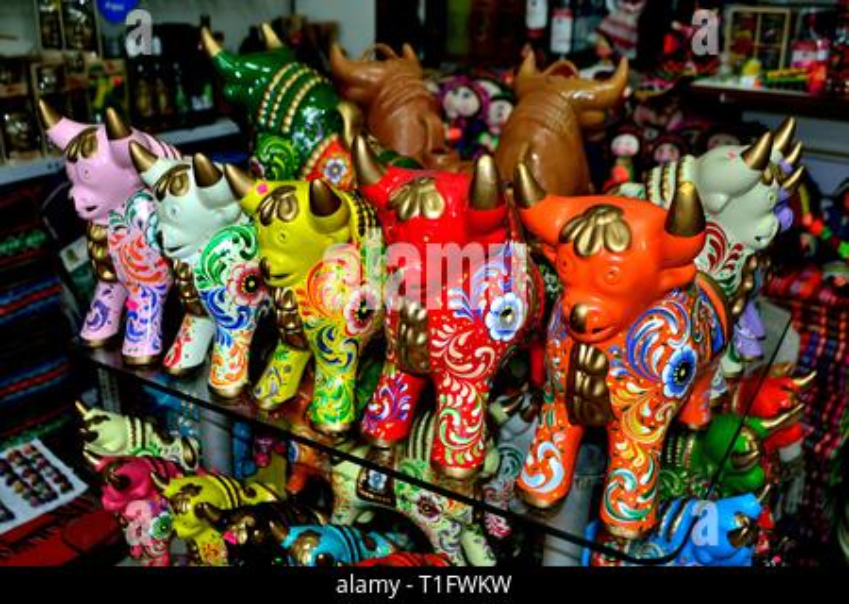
Please report the distance between the lens and the ceramic bull figurine at (619, 340). Round it. -> 90 cm
Please report the distance between the lens and the pink ceramic bull at (116, 231). Round it. -> 108 cm
Please report the distance between the lens and point (6, 199). Round it. -> 141 cm
Please report the distance between the lens and point (470, 369). Round it. -> 95 cm
Please report the distance between the lens and point (640, 487). Round it. -> 93 cm
Please report the distance between the lens and point (476, 304). Round it. -> 93 cm
I need the actual distance from the pink ceramic bull at (116, 231) to the ceramic bull figurine at (619, 340), not the on-screen one. Round it. -> 43 cm
I want to know how far point (470, 369) is from point (640, 487). Round it. -> 14 cm
